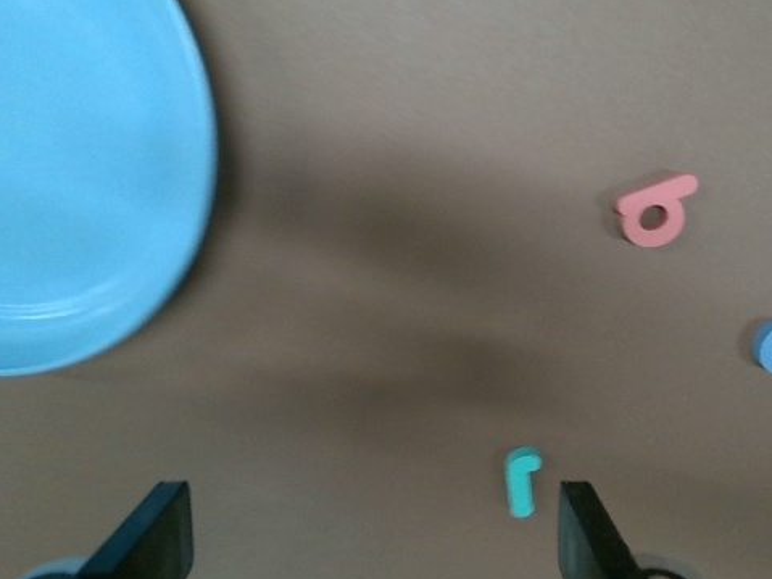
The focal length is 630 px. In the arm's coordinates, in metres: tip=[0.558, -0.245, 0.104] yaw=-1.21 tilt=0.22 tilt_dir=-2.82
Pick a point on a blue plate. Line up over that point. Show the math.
Blue plate: at (53, 110)
Where the gripper would land: (393, 326)
Offset right in the image ≈ -0.127 m
Offset up in the image ≈ 0.095 m
Image right, in the arm's axes = (cos(yaw), sin(yaw)) = (cos(-1.21), sin(-1.21)) = (0.353, -0.936)
Image up, in the arm's axes = (-sin(yaw), cos(yaw)) = (0.936, 0.353)
Move = offset right × image right + offset up × image up = -0.127 × (0.353, -0.936) + 0.095 × (0.936, 0.353) = (0.044, 0.152) m
New position = tip + move = (0.558, -0.245) + (0.044, 0.152) = (0.602, -0.093) m
Length of the move = √(0.044² + 0.152²) = 0.158 m
Lined up to begin with (within 0.02 m)? 0.158 ≥ 0.02, so no
